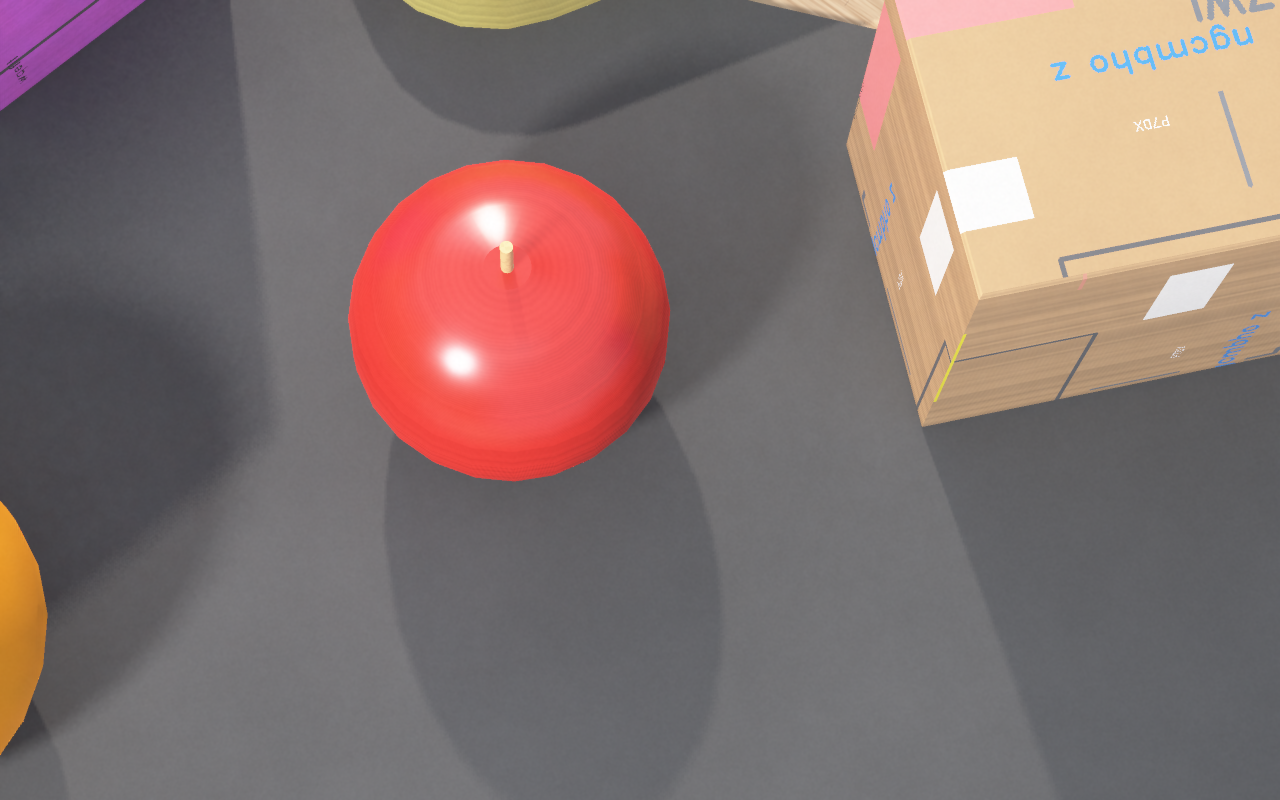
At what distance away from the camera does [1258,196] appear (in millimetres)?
469

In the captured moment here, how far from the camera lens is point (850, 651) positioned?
0.519 m

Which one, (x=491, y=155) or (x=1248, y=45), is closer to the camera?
(x=1248, y=45)

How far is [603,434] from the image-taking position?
1.624 ft

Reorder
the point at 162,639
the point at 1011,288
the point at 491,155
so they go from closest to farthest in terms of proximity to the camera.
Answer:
1. the point at 1011,288
2. the point at 162,639
3. the point at 491,155

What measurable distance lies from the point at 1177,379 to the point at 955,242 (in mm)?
92

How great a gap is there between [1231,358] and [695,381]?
0.374 feet

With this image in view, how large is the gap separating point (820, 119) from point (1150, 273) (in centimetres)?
11.0

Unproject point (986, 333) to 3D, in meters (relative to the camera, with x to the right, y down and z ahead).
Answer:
(0.066, -0.013, 0.482)

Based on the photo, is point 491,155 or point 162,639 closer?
point 162,639

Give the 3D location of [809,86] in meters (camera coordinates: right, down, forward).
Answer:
(0.038, -0.070, 0.559)

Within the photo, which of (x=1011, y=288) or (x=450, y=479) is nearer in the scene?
(x=1011, y=288)

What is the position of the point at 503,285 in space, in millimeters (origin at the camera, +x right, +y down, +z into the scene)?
(-26, -22, 478)

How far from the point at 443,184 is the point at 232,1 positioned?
0.096 m

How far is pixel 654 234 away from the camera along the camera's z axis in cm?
54.6

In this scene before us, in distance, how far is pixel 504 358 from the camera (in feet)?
1.567

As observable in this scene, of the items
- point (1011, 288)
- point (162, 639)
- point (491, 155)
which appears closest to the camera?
point (1011, 288)

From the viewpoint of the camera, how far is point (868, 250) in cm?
54.7

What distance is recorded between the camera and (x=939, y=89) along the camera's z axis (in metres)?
0.474

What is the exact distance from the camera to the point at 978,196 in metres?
0.467

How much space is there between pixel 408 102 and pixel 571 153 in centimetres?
3.8

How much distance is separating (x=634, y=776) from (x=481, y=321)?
0.330 feet

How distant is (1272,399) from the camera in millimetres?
539
